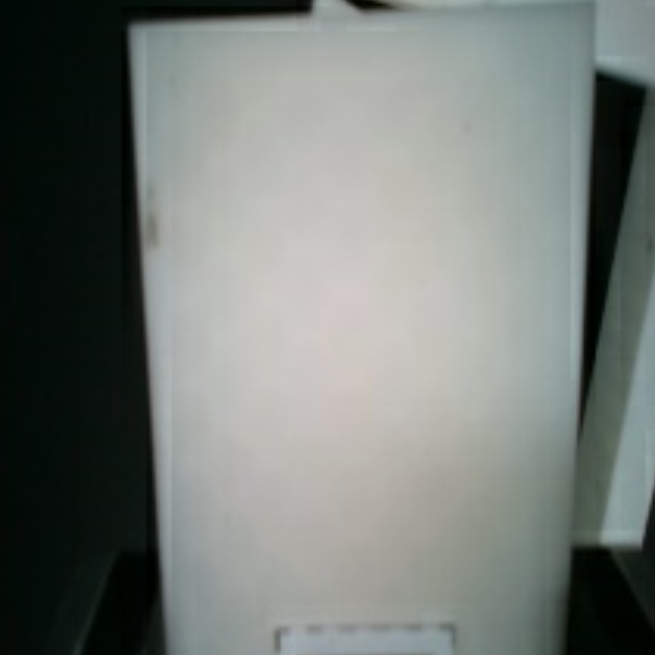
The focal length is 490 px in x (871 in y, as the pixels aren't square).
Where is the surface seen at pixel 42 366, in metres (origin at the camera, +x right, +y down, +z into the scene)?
(-0.145, 0.011, 0.251)

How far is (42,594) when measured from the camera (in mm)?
272

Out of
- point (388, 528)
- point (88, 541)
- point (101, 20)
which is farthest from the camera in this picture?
point (88, 541)

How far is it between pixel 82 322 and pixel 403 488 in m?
0.221

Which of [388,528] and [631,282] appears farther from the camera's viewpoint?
[631,282]

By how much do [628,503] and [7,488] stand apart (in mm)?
313

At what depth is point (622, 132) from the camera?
0.234 metres

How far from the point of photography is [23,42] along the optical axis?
0.737 feet

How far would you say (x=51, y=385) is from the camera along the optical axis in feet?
0.827

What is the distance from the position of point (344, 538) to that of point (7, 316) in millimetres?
238

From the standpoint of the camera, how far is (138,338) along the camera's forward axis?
0.816 ft

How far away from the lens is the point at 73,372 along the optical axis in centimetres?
25.1

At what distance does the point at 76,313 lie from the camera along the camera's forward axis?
24.6 cm

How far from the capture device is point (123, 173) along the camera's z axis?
23.6cm

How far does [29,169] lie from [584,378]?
280mm

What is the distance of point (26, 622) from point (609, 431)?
31.2cm

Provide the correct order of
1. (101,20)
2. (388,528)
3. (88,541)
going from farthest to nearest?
(88,541) > (101,20) > (388,528)

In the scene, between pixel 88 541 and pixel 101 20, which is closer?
pixel 101 20

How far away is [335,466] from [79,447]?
229 mm

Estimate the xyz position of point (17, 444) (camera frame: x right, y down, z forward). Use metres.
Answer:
(-0.162, 0.034, 0.257)

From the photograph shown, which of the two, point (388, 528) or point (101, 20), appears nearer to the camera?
point (388, 528)

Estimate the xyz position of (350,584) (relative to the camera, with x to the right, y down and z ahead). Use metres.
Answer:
(0.003, 0.021, 0.073)

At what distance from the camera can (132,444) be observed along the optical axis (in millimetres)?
258
